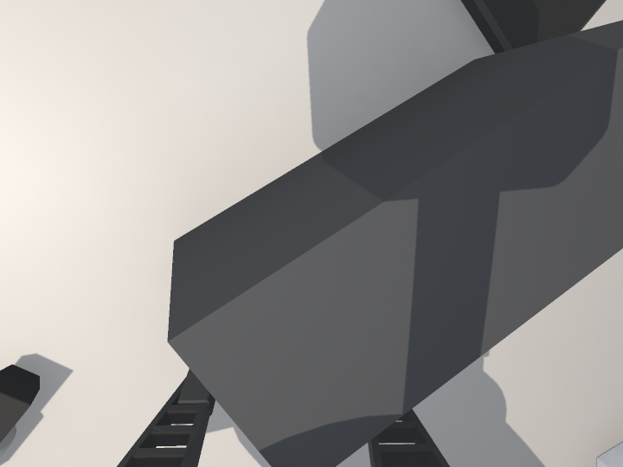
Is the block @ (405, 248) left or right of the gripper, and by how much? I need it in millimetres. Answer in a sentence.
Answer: Measured sideways from the fingers, the position of the block @ (405, 248) is 26 mm to the right.
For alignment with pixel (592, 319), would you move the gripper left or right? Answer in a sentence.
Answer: With the gripper as reference, pixel (592, 319) sits to the right.
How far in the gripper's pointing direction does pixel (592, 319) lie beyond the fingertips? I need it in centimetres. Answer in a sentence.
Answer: To be level with pixel (592, 319), the gripper must still advance 5.6 cm.
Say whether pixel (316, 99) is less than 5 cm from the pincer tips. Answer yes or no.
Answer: No
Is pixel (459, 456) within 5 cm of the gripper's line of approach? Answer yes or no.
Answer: No
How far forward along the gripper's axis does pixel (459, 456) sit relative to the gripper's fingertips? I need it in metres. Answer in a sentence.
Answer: The forward distance from the fingertips along the tool axis to pixel (459, 456) is 0.014 m.
